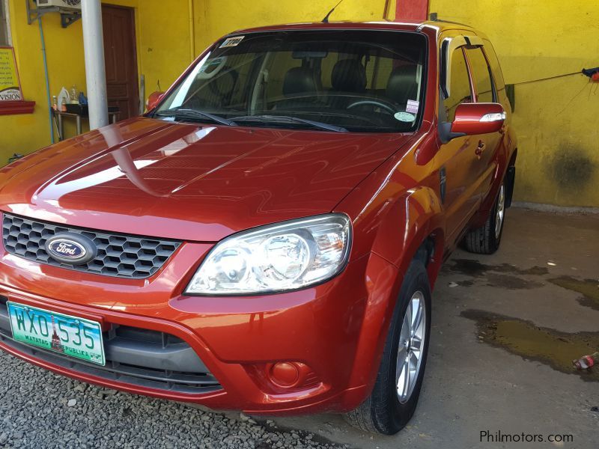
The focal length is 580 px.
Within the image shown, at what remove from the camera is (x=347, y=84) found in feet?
9.24

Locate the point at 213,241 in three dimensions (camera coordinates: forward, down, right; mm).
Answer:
(1738, 50, -259)

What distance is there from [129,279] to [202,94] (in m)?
1.50

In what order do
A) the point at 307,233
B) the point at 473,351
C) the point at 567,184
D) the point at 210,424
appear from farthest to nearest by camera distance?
the point at 567,184
the point at 473,351
the point at 210,424
the point at 307,233

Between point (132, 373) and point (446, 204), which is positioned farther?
point (446, 204)

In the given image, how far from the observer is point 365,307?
1.82 m

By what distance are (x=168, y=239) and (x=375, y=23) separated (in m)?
1.86

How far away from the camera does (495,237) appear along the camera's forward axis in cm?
454

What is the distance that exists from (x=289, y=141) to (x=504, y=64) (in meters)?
4.24

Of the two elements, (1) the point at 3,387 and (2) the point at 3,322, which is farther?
(1) the point at 3,387

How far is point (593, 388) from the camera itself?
2688 mm

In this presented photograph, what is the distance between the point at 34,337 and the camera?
195 centimetres

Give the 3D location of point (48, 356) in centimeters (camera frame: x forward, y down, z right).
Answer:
(206, 47, -89)

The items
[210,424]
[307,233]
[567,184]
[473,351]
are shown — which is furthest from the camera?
[567,184]

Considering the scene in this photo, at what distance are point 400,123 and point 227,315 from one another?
1318 mm

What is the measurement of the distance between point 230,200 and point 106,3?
19.2 ft

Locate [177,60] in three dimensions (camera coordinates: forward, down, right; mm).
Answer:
(7191, -2036, -1507)

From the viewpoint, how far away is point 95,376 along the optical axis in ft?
6.42

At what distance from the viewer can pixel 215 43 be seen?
338 cm

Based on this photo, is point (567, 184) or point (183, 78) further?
point (567, 184)

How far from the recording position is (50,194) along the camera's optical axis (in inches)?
78.9

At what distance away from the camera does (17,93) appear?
602cm

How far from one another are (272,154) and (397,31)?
3.82 ft
